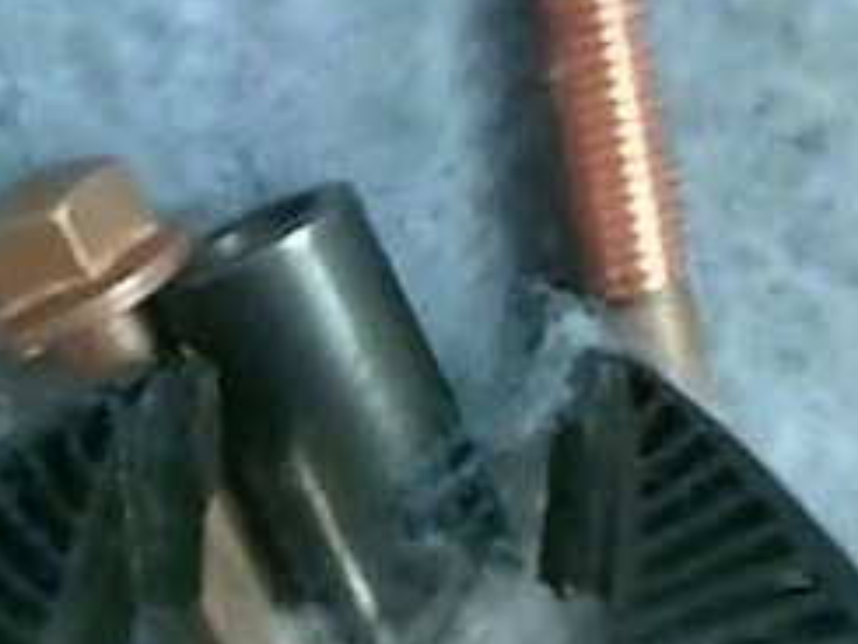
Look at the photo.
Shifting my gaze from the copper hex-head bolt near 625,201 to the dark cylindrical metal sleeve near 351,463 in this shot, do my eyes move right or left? Left
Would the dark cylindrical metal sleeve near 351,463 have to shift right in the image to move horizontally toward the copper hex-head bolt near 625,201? Yes
